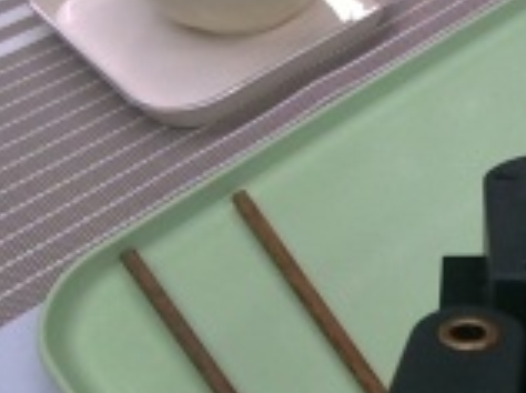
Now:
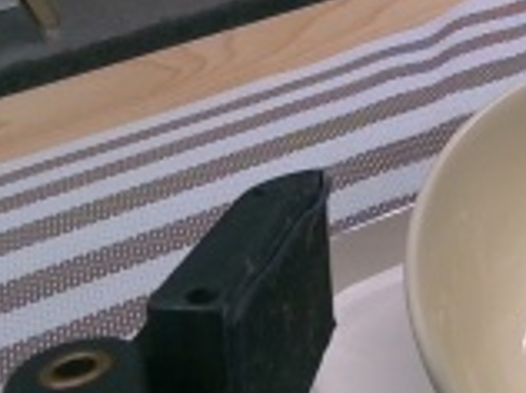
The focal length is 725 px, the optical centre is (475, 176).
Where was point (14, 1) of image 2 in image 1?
out of view
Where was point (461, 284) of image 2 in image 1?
out of view
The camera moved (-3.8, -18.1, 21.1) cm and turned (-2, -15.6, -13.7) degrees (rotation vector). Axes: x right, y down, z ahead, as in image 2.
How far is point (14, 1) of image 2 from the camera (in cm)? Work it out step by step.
Same point in image 1: out of view, so can't triangulate
Depth ≈ 117.2 cm
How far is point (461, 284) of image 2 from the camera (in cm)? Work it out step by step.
Same point in image 1: out of view, so can't triangulate
Depth ≈ 16.4 cm
